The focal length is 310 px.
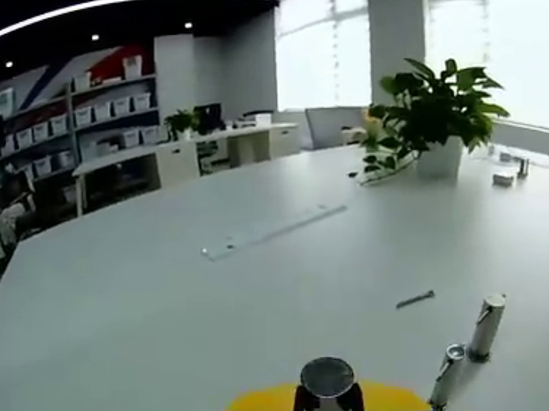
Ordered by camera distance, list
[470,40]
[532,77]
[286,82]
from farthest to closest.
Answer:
[286,82], [470,40], [532,77]

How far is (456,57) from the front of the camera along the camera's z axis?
2.072 meters

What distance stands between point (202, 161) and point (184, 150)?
148.6 cm

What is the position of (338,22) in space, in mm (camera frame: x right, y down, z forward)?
(639, -2170, 3113)

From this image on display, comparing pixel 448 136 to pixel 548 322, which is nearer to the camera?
pixel 548 322

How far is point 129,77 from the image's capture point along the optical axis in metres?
4.594

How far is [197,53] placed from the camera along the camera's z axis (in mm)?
5143

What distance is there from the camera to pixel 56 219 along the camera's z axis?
11.806 feet

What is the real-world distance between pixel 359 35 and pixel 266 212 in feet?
10.110

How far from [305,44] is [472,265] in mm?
3950

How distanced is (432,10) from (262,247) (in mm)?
2806

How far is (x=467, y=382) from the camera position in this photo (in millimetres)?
187

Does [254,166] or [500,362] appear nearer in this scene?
[500,362]

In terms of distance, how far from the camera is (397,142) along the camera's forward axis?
0.780m

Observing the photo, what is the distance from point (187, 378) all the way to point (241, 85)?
5.296 metres

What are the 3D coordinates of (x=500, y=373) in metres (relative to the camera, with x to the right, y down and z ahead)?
(0.192, 0.141, 0.184)

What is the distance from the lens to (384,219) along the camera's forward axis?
54.0 centimetres

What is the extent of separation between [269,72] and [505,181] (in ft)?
13.744

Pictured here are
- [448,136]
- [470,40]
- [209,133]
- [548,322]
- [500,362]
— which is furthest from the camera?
[209,133]

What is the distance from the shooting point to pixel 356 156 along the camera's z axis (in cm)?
116.9

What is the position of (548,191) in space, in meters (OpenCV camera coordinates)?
(0.800, -0.078, 0.654)

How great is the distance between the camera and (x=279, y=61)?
413.1cm

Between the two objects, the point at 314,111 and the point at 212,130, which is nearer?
the point at 314,111
